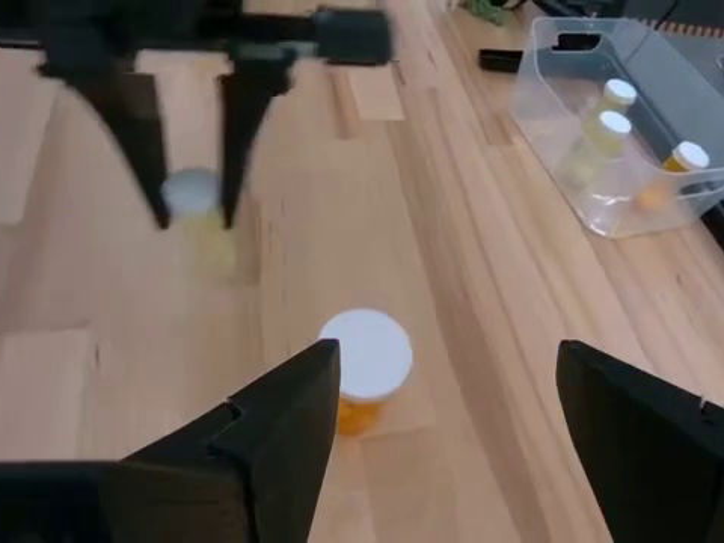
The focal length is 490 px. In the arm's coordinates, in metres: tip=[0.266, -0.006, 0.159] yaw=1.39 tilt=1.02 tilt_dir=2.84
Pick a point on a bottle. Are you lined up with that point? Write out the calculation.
Bottle: at (192, 189)
Going straight down, the gripper lands at: (364, 519)
Error right in the picture ≈ -0.101 m
Error up in the picture ≈ 0.122 m
Picture right, in the arm's axes = (cos(yaw), sin(yaw)) = (cos(1.39), sin(1.39)) = (0.180, 0.984)
Picture up, in the arm's axes = (-sin(yaw), cos(yaw)) = (-0.984, 0.180)
Move = error right × picture right + error up × picture up = -0.101 × (0.180, 0.984) + 0.122 × (-0.984, 0.180) = (-0.138, -0.077) m
New position = tip + move = (0.266, -0.006) + (-0.138, -0.077) = (0.128, -0.083) m
Length of the move = √((-0.138)² + (-0.077)²) = 0.158 m
Lined up (within 0.02 m)? 0.158 ≥ 0.02, so no
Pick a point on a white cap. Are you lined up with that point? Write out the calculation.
White cap: at (370, 334)
Going straight down, the gripper lands at: (364, 519)
Error right in the picture ≈ -0.009 m
Error up in the picture ≈ 0.068 m
Picture right, in the arm's axes = (cos(yaw), sin(yaw)) = (cos(1.39), sin(1.39)) = (0.180, 0.984)
Picture up, in the arm's axes = (-sin(yaw), cos(yaw)) = (-0.984, 0.180)
Move = error right × picture right + error up × picture up = -0.009 × (0.180, 0.984) + 0.068 × (-0.984, 0.180) = (-0.069, 0.003) m
New position = tip + move = (0.266, -0.006) + (-0.069, 0.003) = (0.197, -0.003) m
Length of the move = √((-0.069)² + 0.003²) = 0.069 m
Lined up (within 0.02 m)? 0.069 ≥ 0.02, so no
